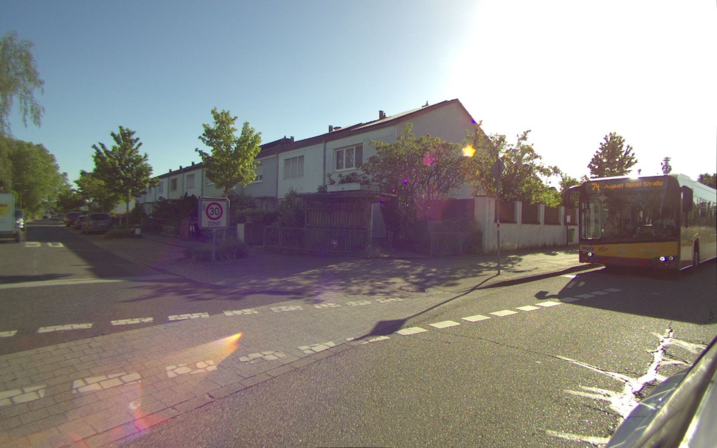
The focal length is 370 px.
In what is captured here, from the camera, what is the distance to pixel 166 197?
148ft

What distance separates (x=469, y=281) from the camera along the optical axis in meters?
9.01

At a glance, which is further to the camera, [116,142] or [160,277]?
[116,142]

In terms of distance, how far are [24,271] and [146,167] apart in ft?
61.8

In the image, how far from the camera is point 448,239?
15055mm

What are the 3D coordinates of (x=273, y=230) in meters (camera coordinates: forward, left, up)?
(15.81, 3.41, -0.45)

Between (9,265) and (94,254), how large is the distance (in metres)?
4.71

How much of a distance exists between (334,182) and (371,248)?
22.4 ft

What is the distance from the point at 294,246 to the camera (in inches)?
560

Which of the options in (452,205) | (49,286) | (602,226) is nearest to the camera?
(49,286)

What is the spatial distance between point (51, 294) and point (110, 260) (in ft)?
25.4

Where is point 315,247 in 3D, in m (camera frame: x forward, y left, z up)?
(14.05, 1.45, -1.00)

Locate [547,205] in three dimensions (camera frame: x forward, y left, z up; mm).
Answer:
(18804, -9821, 718)

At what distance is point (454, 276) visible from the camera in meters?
9.55

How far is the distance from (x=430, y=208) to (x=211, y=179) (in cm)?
965

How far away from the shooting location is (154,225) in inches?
1186

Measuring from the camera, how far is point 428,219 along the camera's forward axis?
1523 cm

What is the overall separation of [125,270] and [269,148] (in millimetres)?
24389

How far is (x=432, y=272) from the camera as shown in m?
10.2

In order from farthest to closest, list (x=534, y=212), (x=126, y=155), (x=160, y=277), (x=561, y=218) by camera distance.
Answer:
(x=126, y=155)
(x=561, y=218)
(x=534, y=212)
(x=160, y=277)

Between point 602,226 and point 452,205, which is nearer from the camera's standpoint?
point 602,226

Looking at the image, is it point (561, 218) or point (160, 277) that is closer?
point (160, 277)

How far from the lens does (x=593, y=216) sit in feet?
42.6
